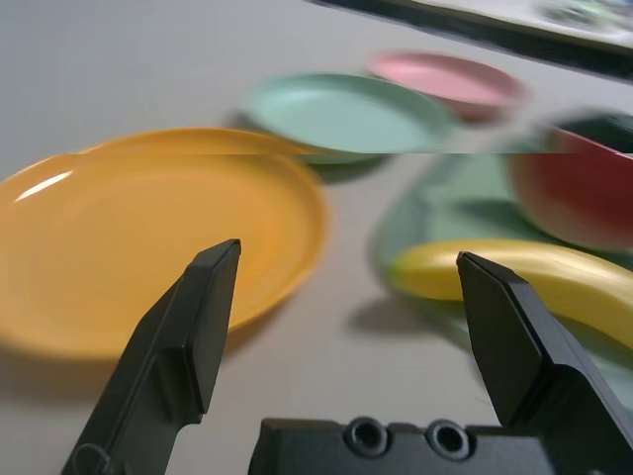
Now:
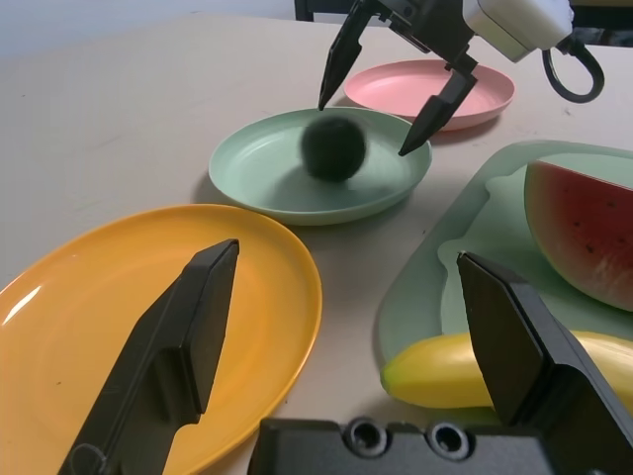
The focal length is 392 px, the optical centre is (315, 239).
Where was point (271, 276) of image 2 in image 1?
[296, 199]
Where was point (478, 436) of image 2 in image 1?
on the gripper
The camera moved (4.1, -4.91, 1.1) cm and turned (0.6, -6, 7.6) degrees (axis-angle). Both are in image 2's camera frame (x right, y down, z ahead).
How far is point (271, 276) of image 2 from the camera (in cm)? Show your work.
Match in image 1: (296, 199)
Lens distortion: small
Corrected for the turn = (296, 199) rotated by (-0.6, 6, -7.6) degrees = (332, 203)
Disparity in y = 203 − 276 = -73 px
Pixels from centre = 203 − 239 = -36 px
Depth = (focal length × move down − pixels from centre × move ahead) ÷ disparity = (392 × (-4.91) − (-36) × 1.1) ÷ (-73) = (-1924.72 − (-39.6)) ÷ (-73) = -1885.12 ÷ (-73) = 25.8 cm
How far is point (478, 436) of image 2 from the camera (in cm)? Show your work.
Match in image 1: it moves with the camera, so can't triangulate
Depth by eye ≈ 6.0 cm
